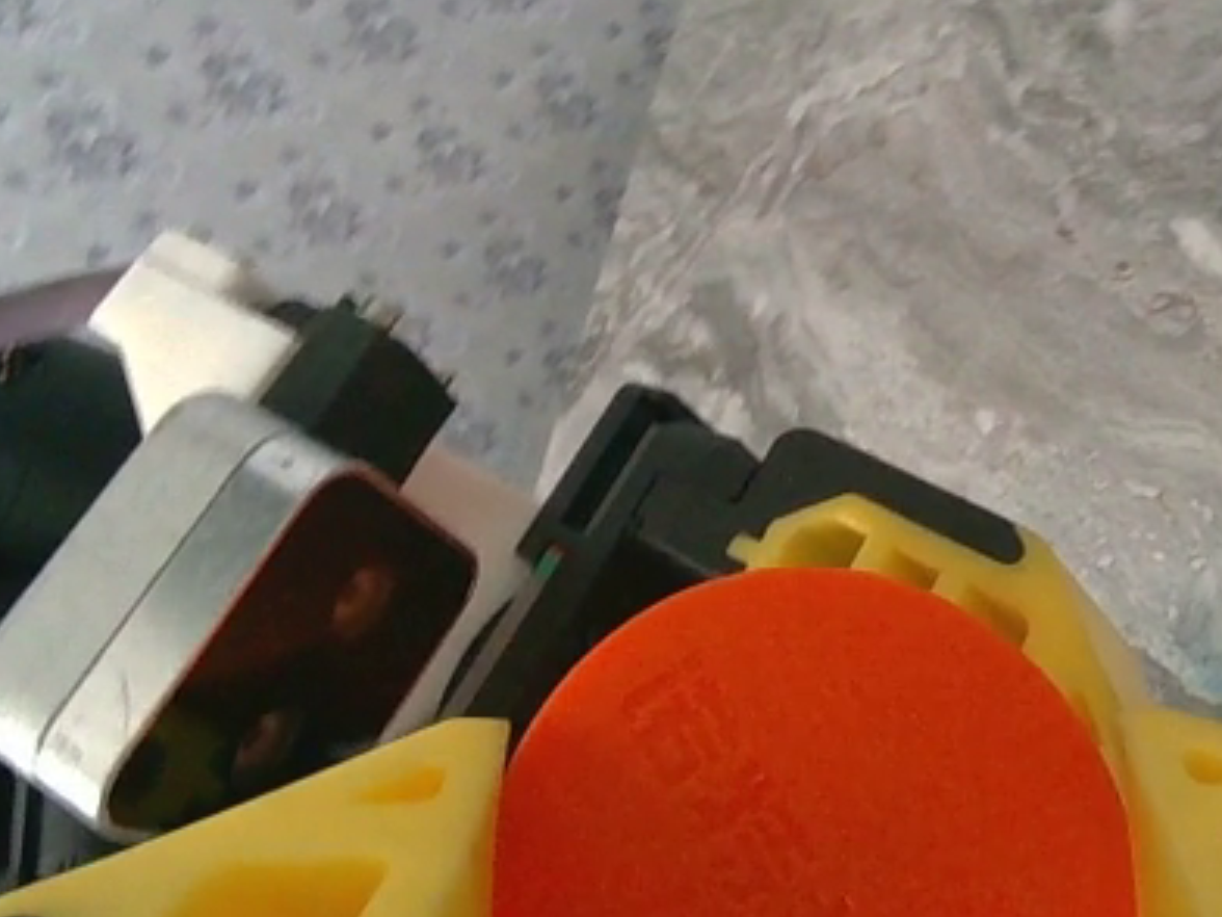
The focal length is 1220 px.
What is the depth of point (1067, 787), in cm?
8.4
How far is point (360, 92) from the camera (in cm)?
74.2
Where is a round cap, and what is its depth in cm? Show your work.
Location: (815, 824)
Edge pixels: (500, 817), (1123, 817)
Apparent size = 1123 - 500 = 623 px
Real size ~ 4.3 cm
Depth = focal length * real size / apparent size = 1220 * 4.3 / 623 = 8.4 cm
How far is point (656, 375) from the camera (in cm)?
70.3
